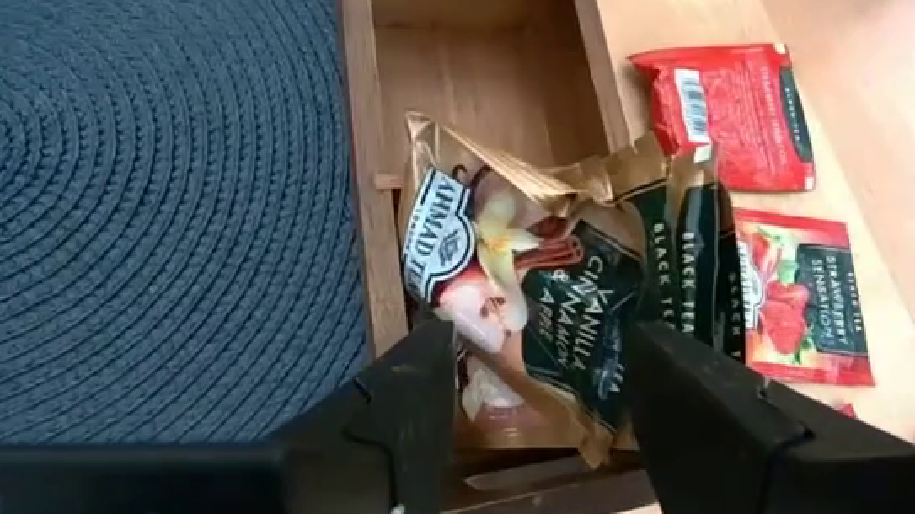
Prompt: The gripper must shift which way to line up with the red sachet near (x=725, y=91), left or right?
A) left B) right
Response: B

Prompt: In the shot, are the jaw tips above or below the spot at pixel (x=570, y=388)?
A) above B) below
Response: A

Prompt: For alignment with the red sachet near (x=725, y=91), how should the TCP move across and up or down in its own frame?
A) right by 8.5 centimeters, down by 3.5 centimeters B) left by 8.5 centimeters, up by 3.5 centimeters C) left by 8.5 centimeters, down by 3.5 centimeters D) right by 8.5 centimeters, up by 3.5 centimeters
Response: D

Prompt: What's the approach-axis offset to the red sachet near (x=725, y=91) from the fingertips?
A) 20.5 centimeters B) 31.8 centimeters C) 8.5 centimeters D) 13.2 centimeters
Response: D

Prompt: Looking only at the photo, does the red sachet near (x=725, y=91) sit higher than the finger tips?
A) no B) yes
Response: B

